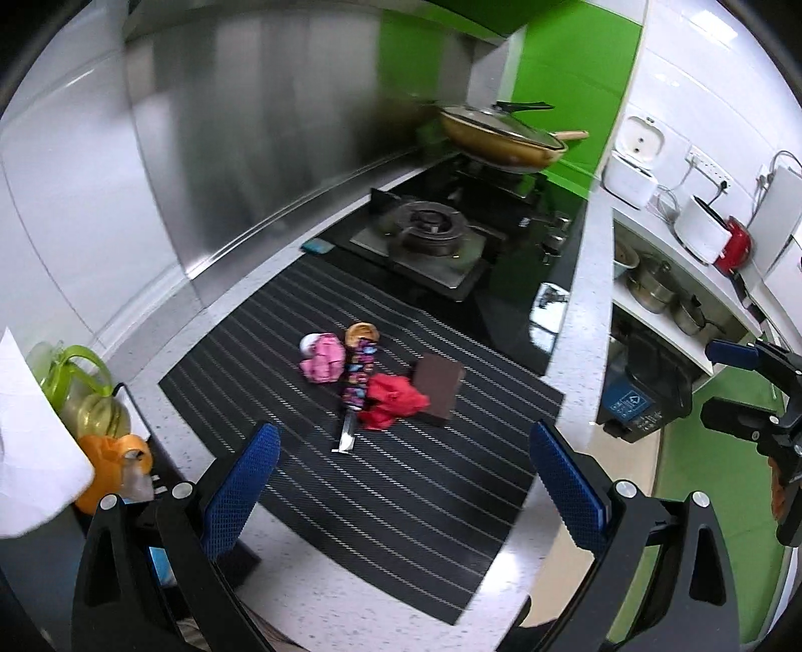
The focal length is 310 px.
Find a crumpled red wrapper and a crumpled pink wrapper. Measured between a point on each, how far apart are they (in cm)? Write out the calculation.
Crumpled red wrapper: at (396, 401), depth ≈ 29.3 cm
Crumpled pink wrapper: at (325, 357), depth ≈ 31.2 cm
Offset across the image ≈ 8.5 cm
Depth offset = 31.2 - 29.3 = 1.9 cm
Total distance = √(offset across the image² + depth offset²) = √(8.5² + 1.9²) = 8.7 cm
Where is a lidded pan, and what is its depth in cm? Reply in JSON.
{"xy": [507, 136], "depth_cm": 50.2}
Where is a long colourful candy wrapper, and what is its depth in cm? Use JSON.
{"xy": [359, 381], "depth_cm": 31.1}
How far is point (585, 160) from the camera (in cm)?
76.0
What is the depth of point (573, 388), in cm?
36.3
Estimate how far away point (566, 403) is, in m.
0.349
